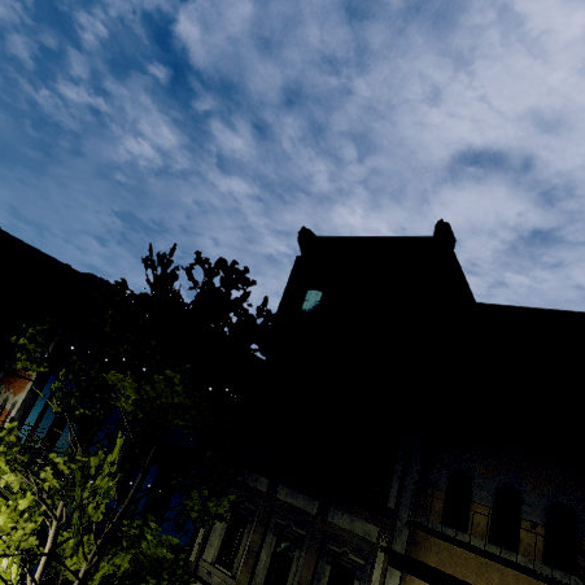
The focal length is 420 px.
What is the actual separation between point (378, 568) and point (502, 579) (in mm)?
2510

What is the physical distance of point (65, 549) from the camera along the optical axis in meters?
10.9

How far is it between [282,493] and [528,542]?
18.9ft

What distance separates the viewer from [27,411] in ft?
66.4

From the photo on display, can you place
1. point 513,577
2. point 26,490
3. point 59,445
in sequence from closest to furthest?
point 513,577 → point 26,490 → point 59,445

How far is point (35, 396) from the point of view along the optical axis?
2025 cm

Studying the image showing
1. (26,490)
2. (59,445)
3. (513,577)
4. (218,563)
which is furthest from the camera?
(59,445)

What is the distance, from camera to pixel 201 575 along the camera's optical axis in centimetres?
1186

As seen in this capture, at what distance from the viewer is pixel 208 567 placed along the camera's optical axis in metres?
11.8

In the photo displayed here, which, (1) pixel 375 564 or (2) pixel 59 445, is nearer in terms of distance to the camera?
(1) pixel 375 564

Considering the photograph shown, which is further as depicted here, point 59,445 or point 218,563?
point 59,445

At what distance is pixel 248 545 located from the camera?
37.1ft

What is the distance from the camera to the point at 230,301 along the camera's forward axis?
33.8ft

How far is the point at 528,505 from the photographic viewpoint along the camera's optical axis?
879cm

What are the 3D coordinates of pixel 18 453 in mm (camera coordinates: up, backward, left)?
(-5681, -16001, 9879)

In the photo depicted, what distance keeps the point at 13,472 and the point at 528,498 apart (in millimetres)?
10831

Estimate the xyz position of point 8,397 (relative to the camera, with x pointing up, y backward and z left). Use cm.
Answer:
(-483, -2091, 1354)

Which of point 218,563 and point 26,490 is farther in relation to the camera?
point 218,563

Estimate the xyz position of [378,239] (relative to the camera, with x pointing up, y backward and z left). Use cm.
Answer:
(179, -1301, -276)

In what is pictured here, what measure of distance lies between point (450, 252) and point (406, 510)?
6853mm

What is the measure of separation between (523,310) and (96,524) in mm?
14191

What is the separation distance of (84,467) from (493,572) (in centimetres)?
866

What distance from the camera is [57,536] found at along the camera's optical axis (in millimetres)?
10233
